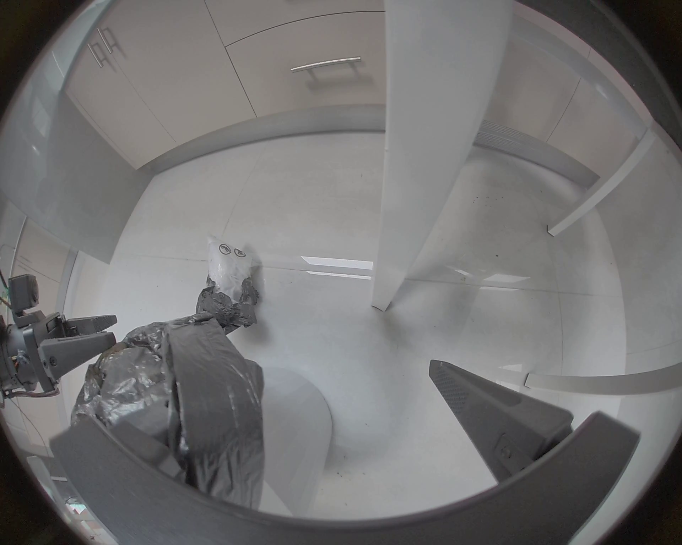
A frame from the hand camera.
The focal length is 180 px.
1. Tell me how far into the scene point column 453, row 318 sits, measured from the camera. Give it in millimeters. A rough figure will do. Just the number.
279
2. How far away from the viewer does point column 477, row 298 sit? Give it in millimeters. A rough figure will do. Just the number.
282
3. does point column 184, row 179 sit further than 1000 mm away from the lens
no
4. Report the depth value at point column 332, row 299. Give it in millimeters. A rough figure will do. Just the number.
316
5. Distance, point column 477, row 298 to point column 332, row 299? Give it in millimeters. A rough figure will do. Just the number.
263
